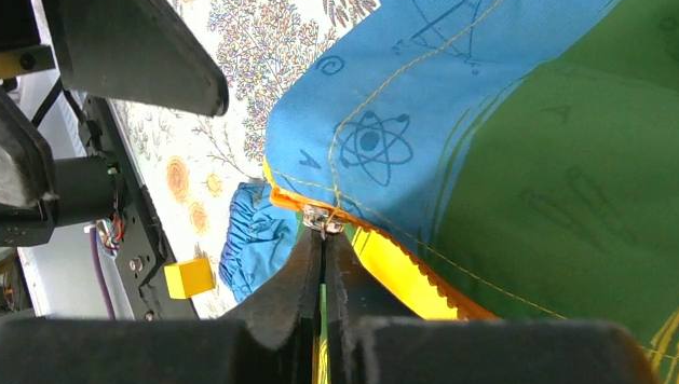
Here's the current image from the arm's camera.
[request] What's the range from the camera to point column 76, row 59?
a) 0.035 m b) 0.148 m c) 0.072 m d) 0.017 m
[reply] b
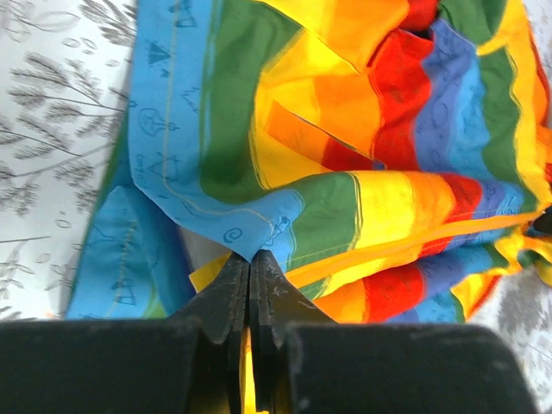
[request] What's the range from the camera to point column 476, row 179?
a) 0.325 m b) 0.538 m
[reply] a
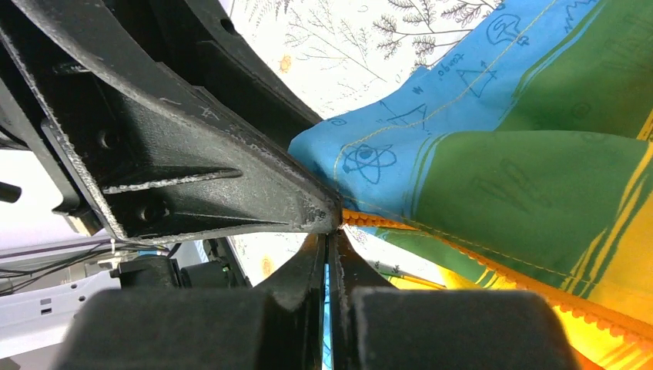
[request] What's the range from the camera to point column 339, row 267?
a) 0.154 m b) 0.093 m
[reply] b
